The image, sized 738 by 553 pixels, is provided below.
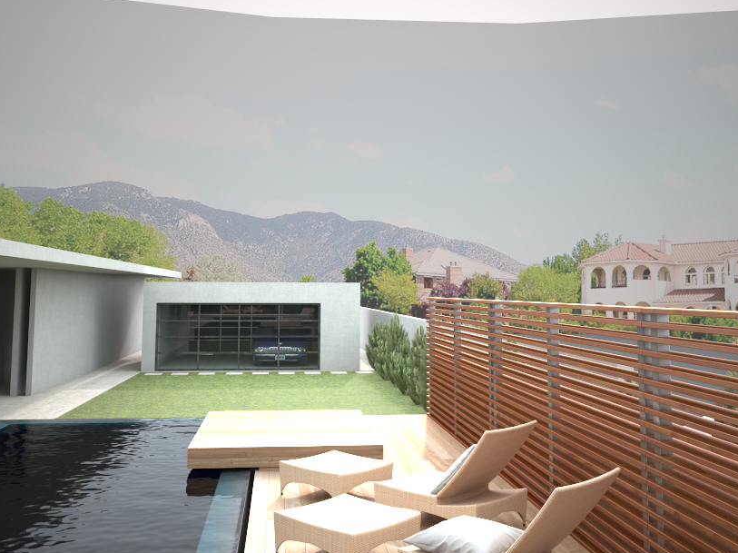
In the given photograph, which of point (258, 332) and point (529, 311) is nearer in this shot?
point (529, 311)

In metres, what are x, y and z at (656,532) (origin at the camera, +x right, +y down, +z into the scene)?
(1.68, 1.49, 4.84)

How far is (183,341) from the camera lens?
83.5ft

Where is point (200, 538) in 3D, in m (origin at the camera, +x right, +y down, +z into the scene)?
(-1.26, 1.94, 6.18)

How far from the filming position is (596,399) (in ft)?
19.5

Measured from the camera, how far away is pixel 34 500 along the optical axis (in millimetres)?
7227

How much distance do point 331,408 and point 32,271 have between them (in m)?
7.96

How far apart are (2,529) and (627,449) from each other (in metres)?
4.71

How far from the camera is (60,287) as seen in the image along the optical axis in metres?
21.2

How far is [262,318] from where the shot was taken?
84.4ft

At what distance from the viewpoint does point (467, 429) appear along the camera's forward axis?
9.73 m

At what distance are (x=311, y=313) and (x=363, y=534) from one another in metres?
20.6

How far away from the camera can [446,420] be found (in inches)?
430

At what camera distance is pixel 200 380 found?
2293cm

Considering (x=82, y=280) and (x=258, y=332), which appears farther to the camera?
(x=258, y=332)

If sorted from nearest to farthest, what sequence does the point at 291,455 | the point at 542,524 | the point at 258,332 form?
1. the point at 542,524
2. the point at 291,455
3. the point at 258,332

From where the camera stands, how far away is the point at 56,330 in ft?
68.8

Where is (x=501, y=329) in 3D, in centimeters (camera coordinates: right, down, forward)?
(132, 52, 809)

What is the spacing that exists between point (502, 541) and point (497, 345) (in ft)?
11.6

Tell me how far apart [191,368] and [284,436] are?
17.1m

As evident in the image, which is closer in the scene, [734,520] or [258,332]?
[734,520]

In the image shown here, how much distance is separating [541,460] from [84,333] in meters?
19.6

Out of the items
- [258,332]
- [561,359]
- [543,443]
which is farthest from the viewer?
[258,332]
